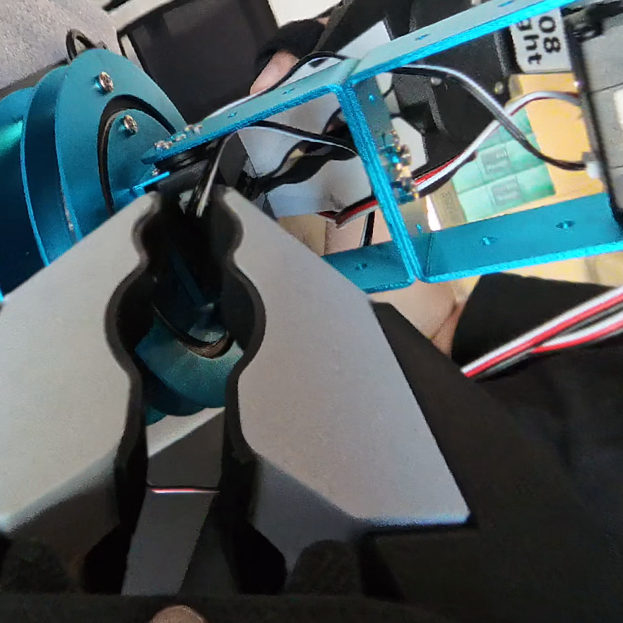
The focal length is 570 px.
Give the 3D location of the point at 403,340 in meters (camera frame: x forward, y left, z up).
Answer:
(0.094, -0.013, -0.004)

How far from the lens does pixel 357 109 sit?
13.1cm

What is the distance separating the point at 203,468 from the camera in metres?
0.321

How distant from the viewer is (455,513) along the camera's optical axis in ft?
0.236

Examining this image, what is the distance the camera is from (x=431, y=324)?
50.8cm

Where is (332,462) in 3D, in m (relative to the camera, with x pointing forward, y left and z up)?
(0.074, -0.002, -0.018)

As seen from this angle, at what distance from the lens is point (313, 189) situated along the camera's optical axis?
215 mm

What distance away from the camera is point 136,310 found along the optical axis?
0.099 metres

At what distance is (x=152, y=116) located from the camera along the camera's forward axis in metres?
0.183

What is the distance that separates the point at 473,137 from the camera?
25.7 centimetres

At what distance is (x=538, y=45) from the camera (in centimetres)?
24.4
